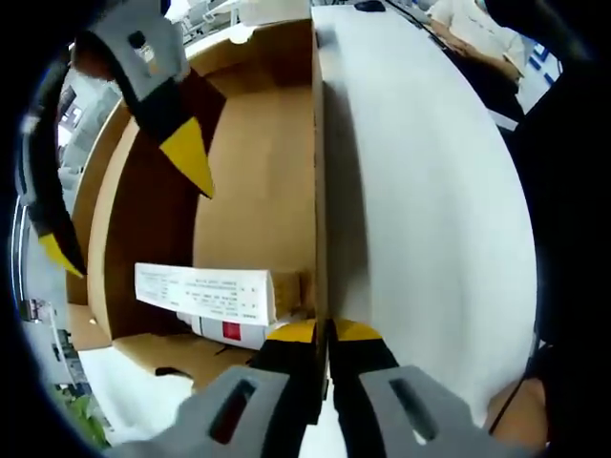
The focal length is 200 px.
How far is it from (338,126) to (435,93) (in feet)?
0.493

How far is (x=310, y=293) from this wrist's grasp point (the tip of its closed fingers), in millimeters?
22

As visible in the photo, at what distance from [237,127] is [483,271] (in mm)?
292

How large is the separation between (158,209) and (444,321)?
268 mm

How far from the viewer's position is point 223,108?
205mm

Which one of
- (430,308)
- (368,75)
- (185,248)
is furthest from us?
(368,75)

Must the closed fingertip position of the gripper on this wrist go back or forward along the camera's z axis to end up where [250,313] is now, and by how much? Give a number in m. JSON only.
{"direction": "back", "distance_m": 0.037}

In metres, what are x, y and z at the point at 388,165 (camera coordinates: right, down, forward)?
(0.063, -0.059, 0.165)

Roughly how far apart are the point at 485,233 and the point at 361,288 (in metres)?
0.132

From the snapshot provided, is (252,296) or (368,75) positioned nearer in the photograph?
(252,296)

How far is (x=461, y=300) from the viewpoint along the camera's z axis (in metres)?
0.133

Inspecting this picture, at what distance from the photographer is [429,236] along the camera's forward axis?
0.488 feet

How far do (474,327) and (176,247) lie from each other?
0.291 meters

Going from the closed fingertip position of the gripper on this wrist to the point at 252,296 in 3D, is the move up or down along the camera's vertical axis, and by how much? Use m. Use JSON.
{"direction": "up", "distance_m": 0.020}

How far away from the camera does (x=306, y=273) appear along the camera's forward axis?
0.150 meters

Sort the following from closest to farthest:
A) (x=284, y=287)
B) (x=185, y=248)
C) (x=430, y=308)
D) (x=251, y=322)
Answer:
(x=251, y=322)
(x=284, y=287)
(x=430, y=308)
(x=185, y=248)

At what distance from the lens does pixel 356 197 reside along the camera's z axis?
16.2cm

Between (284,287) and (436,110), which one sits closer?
(284,287)

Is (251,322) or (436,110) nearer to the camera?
(251,322)

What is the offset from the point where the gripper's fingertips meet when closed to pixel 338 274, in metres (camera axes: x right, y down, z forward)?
(0.018, -0.019, 0.026)

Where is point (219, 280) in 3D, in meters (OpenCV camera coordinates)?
(-0.050, 0.024, 0.092)

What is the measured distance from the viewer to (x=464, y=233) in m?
0.145

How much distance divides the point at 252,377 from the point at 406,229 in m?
0.146

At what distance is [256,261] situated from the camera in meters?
0.157

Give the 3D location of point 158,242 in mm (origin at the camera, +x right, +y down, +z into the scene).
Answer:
(-142, 10, 138)

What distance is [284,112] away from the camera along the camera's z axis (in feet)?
0.615

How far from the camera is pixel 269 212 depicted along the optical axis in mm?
164
